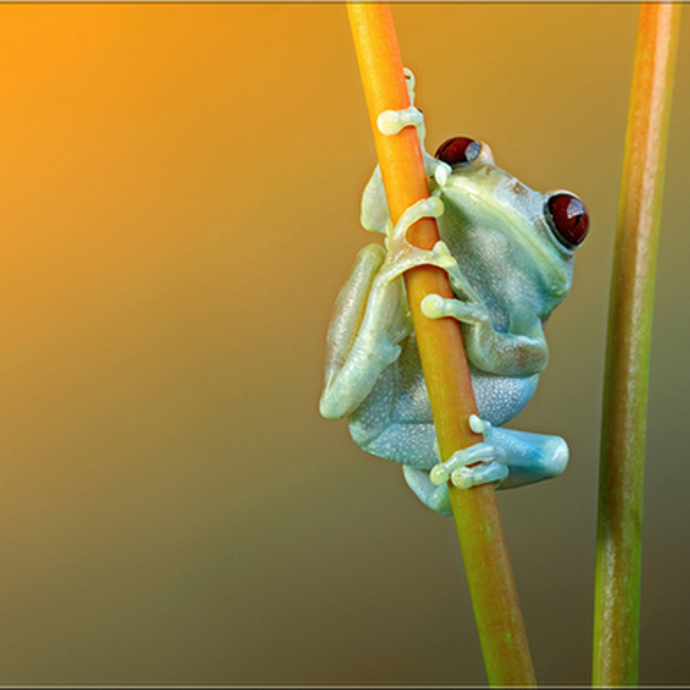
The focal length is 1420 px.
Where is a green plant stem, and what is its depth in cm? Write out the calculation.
Location: (444, 358)
Endpoints: (365, 4), (507, 685)
Size in pixels = √((507 − 365)² + (685 − 4)²) = 696 px
Actual size ≈ 9.6 cm
Distance from the camera = focal length × actual size / size in pixels = 1420 × 9.6 / 696 = 19.6 cm
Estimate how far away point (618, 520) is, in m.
0.214
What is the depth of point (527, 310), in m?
0.251
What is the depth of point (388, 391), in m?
0.250
